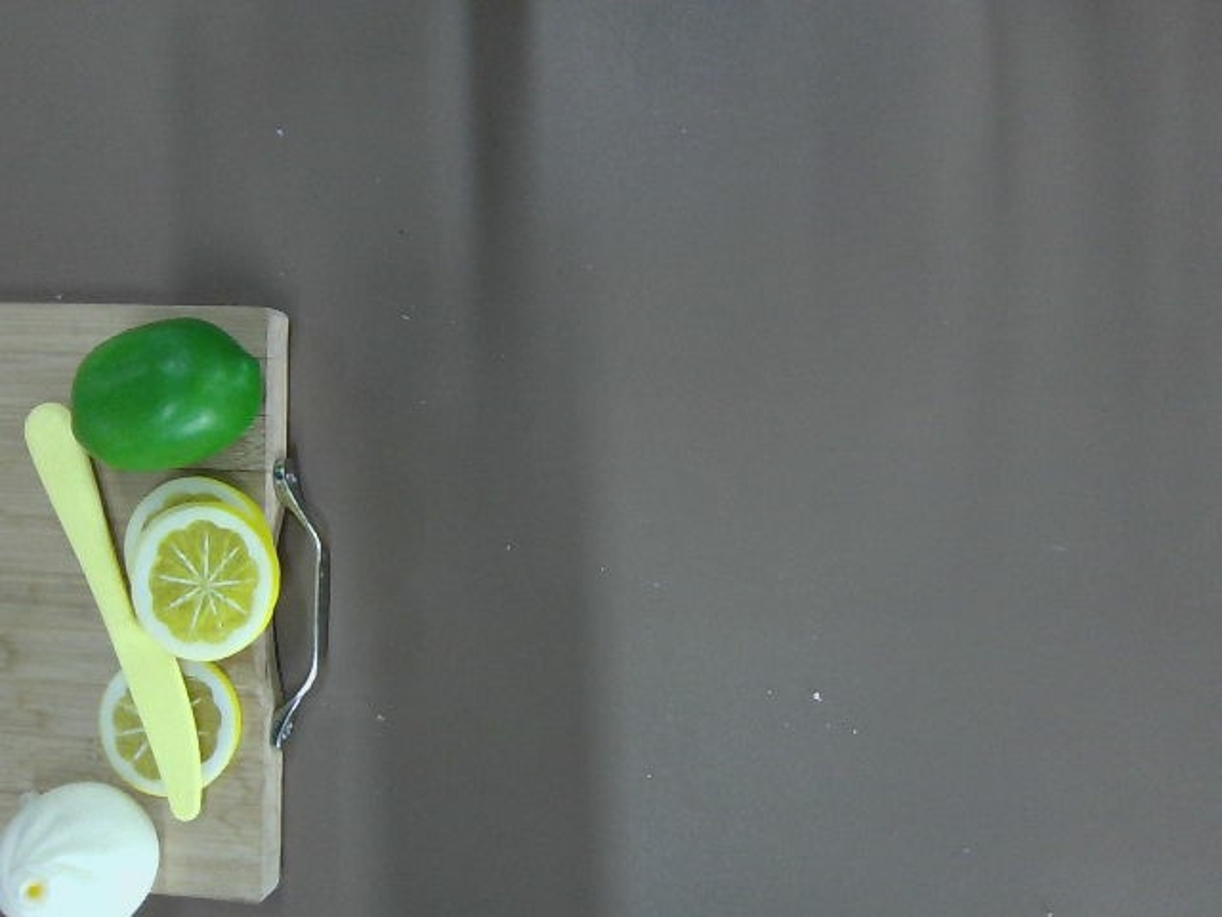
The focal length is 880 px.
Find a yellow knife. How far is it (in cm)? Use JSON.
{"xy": [107, 593], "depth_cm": 34.5}
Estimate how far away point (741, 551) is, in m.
0.348
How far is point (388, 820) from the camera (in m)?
0.363
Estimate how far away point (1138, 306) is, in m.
0.332
